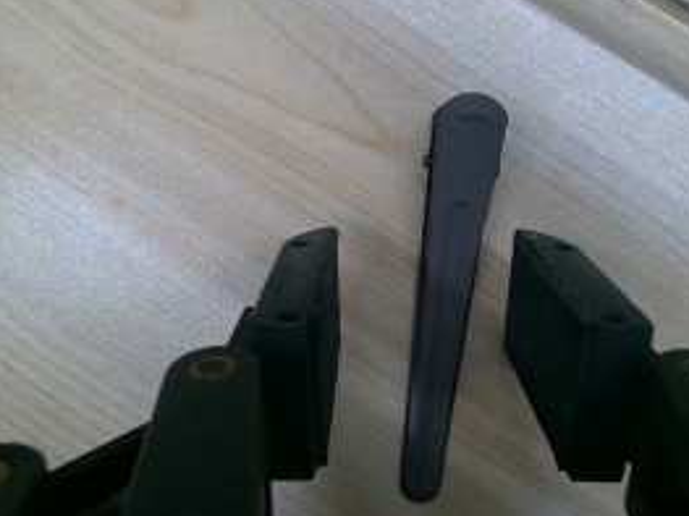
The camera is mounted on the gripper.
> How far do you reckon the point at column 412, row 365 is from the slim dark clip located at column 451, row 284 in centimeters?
Between the point at column 412, row 365 and the slim dark clip located at column 451, row 284, the distance is 1.8 centimeters.
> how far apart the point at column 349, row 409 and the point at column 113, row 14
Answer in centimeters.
The segment joining the point at column 349, row 409 and the point at column 113, row 14 has a length of 9.4 centimeters.
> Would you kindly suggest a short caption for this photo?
Dark clip between open gripper fingers
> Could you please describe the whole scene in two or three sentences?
A slim, dark, tapered object that looks like a hair clip lies on a pale wood-grain surface. Two black gripper fingers are open on either side of it, without touching it.
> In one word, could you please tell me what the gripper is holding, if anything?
Nothing
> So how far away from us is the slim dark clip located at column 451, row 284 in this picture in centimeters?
Along the camera's viewing axis, the slim dark clip located at column 451, row 284 is 10.8 centimeters out.
